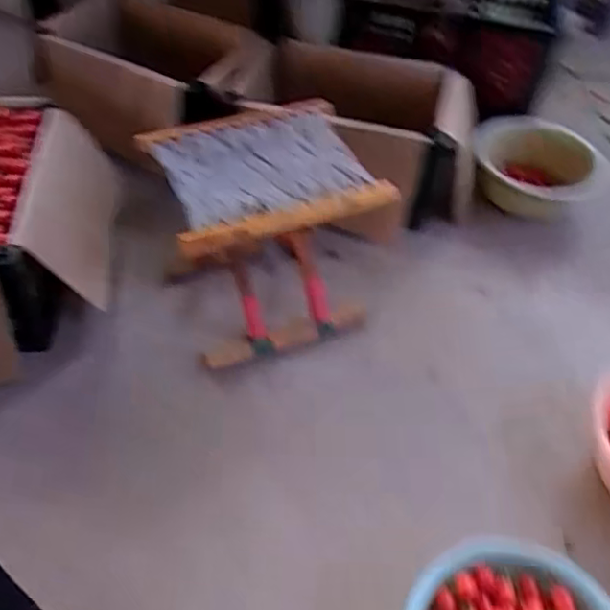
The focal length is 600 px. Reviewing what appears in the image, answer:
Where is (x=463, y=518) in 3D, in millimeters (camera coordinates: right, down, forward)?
(232, 312, 876)

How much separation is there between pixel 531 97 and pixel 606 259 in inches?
18.40

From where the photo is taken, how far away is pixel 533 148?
1236 mm

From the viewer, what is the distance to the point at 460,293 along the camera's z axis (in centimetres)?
116.4

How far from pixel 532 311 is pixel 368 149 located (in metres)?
0.44

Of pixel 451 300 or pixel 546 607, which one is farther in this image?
pixel 451 300

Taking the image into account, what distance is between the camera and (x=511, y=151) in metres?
1.25

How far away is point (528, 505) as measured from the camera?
85.3 cm

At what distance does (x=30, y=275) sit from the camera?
0.89 m

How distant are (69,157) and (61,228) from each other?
0.430 ft

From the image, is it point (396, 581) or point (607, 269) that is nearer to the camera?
point (396, 581)

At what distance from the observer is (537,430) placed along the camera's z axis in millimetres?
833

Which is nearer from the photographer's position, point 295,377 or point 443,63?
point 295,377

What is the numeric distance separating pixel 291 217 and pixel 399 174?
17.21 inches

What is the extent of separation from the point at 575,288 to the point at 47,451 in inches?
38.28

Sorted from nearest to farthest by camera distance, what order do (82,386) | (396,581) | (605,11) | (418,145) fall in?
(396,581), (82,386), (418,145), (605,11)

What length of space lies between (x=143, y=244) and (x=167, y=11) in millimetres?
594

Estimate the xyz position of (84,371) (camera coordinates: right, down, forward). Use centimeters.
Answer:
(-34.6, 10.5, 93.3)

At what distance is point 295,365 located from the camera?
95.9cm

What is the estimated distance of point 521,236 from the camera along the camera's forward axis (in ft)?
3.93

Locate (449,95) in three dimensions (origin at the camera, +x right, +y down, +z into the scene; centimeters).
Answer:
(31.4, -45.6, 130.9)

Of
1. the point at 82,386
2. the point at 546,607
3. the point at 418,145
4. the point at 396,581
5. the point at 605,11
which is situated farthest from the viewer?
the point at 605,11

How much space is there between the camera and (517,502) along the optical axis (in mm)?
857
